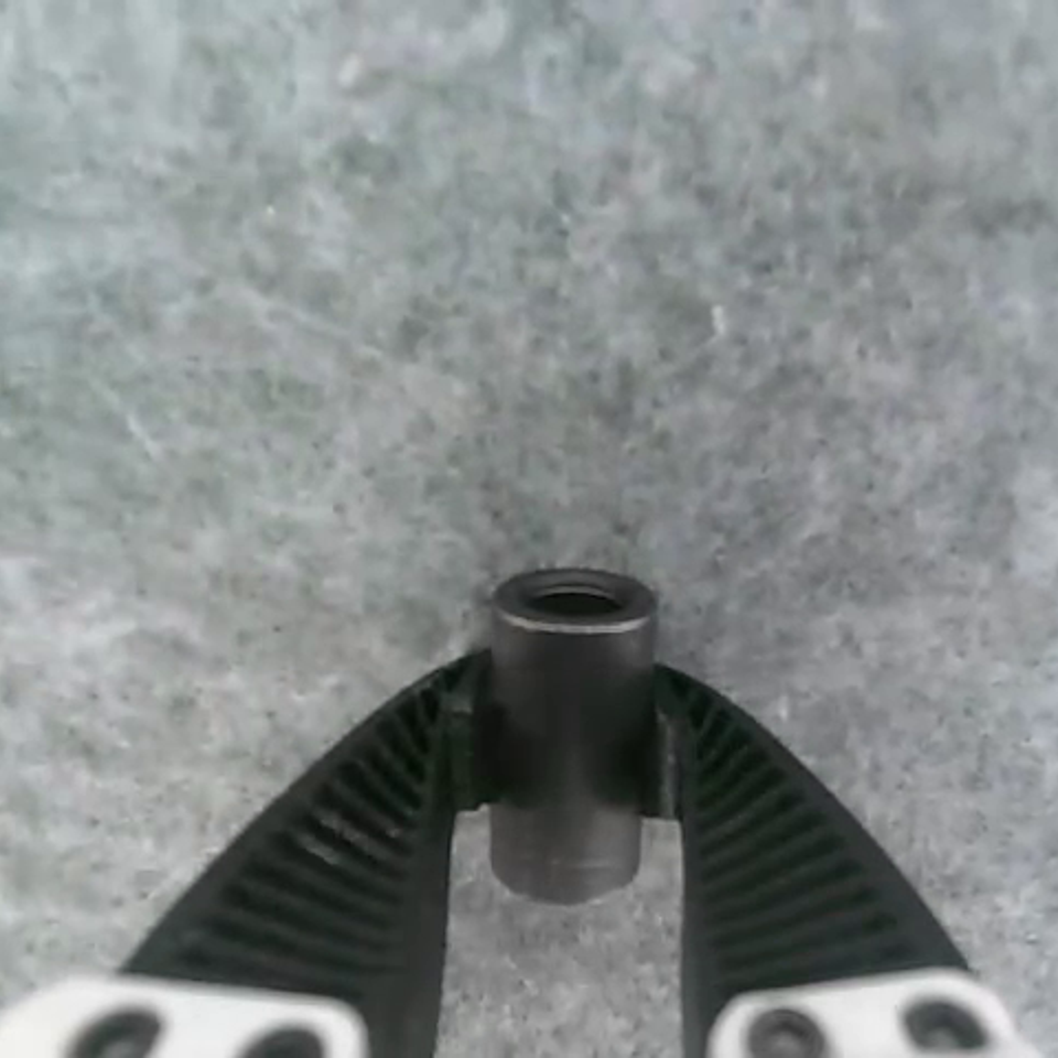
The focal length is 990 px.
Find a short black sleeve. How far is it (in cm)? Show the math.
Position in the image: (569, 640)
Edge pixels: (568, 569), (568, 902)
Size in pixels = 902 - 569 = 333 px
Physical size ≈ 3.8 cm
Depth = focal length × physical size / size in pixels = 990 × 3.8 / 333 = 11.3 cm
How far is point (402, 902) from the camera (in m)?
0.09
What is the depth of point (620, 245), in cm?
11.4
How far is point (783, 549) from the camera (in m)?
0.12
